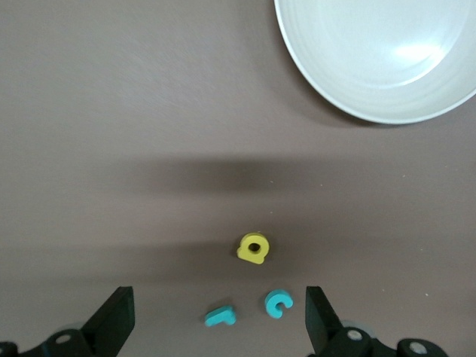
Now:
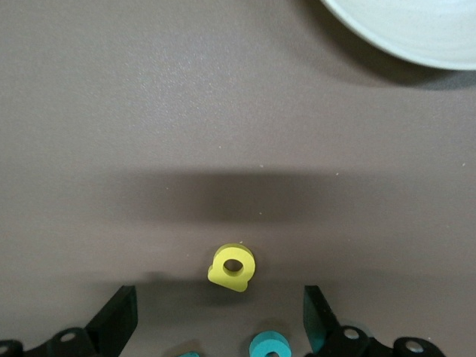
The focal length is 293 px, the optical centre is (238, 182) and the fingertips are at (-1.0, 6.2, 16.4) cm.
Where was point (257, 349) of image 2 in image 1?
[270, 300]
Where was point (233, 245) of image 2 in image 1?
[253, 234]
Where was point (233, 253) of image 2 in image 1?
[253, 239]
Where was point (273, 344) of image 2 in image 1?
[281, 297]
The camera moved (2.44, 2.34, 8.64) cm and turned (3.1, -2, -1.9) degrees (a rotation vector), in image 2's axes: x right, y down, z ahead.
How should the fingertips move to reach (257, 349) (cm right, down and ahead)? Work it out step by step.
Match in image 1: (270, 300)
Lens distortion: small, but the parallax is too slight for a reliable depth
Depth ~ 17.8 cm
Right of the camera ~ 1.1 cm
Down from the camera ~ 10.3 cm
From the fingertips = (right, down, depth) - fingertips = (1.1, 10.3, 17.8) - (-1.0, 6.2, 16.4) = (2.1, 4.1, 1.4) cm
Would the fingertips close on that exact spot? no
